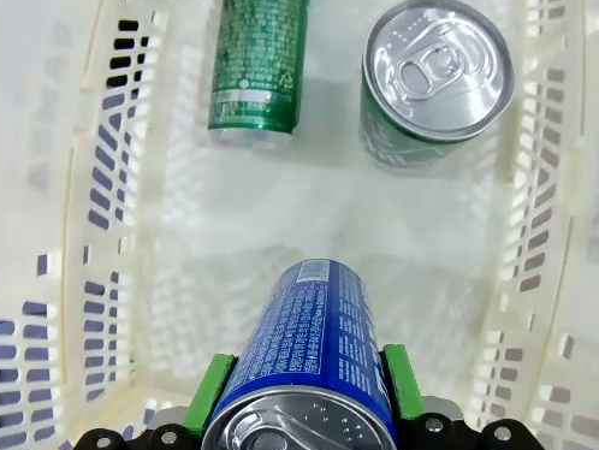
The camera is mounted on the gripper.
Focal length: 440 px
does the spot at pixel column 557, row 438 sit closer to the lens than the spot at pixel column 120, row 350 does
Yes.
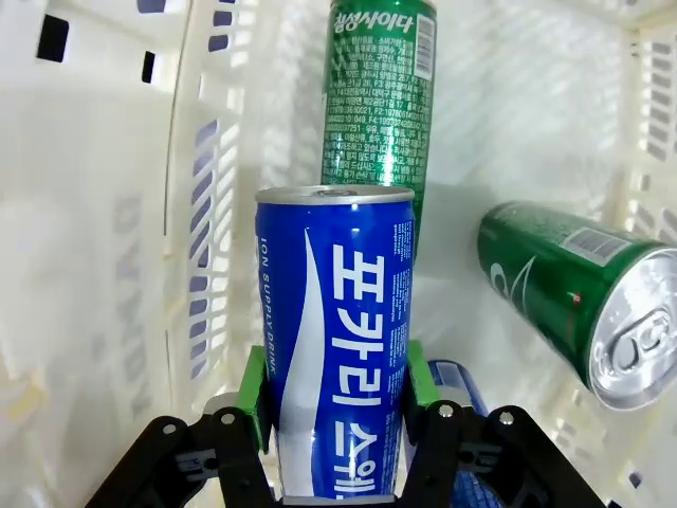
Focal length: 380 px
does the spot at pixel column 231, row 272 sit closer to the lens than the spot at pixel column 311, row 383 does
No.
